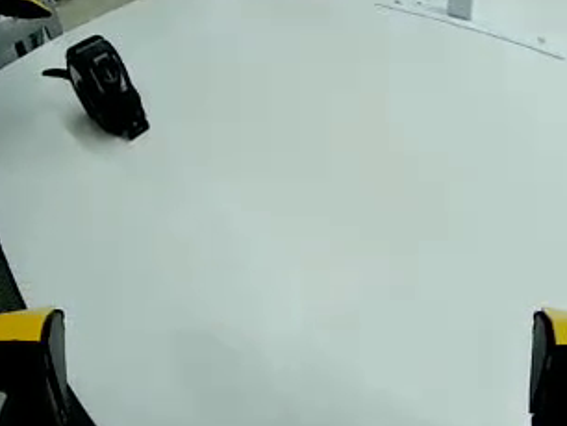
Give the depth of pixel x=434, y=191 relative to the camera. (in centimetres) roughly 27.4 cm
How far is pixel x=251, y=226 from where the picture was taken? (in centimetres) roughly 27.0 cm
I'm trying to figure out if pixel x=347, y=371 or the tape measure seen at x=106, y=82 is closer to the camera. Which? pixel x=347, y=371
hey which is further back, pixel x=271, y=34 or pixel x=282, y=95 pixel x=271, y=34
